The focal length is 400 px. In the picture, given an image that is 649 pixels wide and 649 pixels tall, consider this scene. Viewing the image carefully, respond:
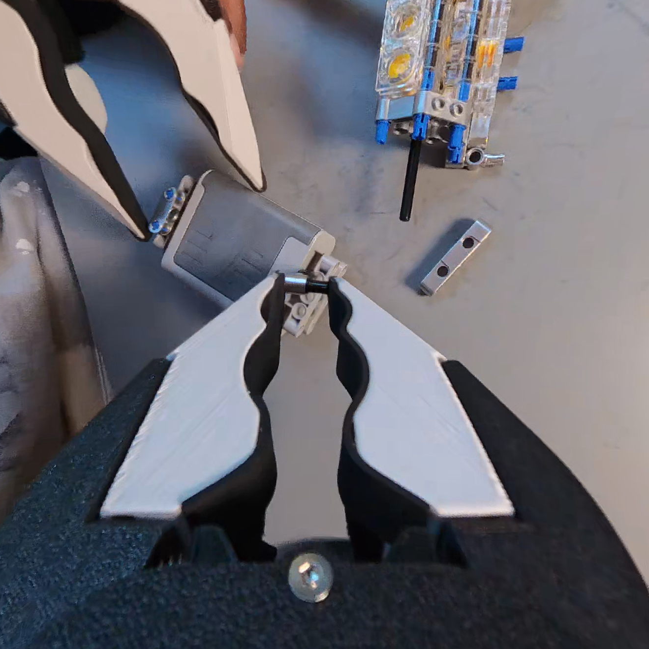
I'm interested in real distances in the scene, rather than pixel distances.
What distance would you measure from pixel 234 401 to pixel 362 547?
0.154 m

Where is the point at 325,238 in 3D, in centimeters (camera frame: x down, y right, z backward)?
(-3.8, 0.0, -17.5)

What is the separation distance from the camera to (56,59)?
14.9cm

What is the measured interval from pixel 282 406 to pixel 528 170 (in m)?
0.161

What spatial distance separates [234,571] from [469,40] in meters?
0.185

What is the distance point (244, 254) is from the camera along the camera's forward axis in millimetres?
178

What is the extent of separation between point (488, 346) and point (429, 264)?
46mm

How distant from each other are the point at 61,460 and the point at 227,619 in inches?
1.76

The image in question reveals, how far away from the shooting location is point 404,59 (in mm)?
148

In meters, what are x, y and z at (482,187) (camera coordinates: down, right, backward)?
(-0.062, 0.071, -0.181)

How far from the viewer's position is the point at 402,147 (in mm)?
189

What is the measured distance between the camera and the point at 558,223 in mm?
173

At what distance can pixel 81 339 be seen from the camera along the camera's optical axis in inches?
9.53

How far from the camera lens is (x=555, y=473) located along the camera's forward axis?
71 millimetres

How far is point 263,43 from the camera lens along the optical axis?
20.5 centimetres

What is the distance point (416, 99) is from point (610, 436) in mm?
159

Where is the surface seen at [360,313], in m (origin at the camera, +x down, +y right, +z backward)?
(-0.003, 0.010, -0.114)

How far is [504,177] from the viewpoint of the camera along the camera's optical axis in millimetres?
178
